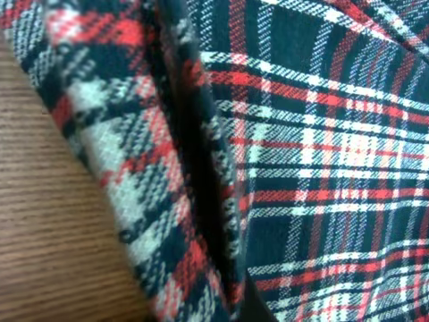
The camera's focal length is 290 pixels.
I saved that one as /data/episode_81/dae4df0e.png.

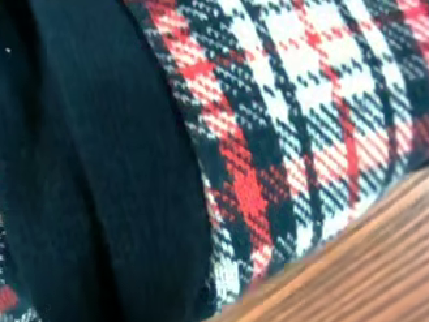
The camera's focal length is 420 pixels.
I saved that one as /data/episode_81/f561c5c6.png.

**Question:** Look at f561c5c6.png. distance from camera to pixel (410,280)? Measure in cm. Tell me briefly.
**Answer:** The camera is 17.1 centimetres from pixel (410,280).

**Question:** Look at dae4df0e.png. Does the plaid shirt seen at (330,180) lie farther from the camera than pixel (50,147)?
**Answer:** yes

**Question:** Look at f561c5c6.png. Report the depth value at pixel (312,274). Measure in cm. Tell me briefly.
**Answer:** 16.8 centimetres, roughly.

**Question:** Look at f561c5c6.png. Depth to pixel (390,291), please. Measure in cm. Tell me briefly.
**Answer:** It's about 17.2 centimetres away.

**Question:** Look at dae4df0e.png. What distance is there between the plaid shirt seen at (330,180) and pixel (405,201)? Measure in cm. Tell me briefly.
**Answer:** Looks like 6.3 centimetres.

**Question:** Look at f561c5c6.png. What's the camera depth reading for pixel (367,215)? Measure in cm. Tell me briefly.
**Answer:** 16.3 centimetres from the camera.

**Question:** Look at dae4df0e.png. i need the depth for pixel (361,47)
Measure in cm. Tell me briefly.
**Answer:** The depth is 11.9 centimetres.

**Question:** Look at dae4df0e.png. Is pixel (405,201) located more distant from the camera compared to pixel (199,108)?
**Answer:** yes

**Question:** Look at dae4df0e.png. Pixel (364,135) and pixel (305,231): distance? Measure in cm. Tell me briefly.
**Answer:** Best guess: 5.2 centimetres.

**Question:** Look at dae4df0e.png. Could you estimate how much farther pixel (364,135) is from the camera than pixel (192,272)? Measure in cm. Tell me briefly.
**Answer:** I'd say 5.8 centimetres.

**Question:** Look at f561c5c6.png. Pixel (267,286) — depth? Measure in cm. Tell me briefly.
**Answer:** Its depth is about 16.7 centimetres.

